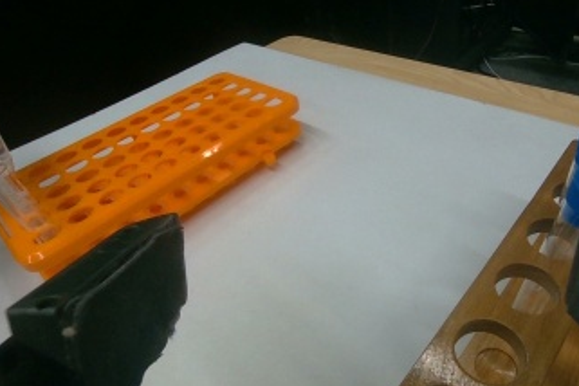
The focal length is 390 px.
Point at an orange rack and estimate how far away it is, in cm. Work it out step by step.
Pixel: (150, 166)
Edge pixels: (4, 239), (294, 98)
Apparent size = √((294 - 4)² + (239 - 98)²) = 322 px
True size ≈ 23.9 cm
Depth = focal length × true size / apparent size = 390 × 23.9 / 322 = 28.9 cm
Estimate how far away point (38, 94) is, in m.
0.928
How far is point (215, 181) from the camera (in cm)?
32.5
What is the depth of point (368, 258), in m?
0.272
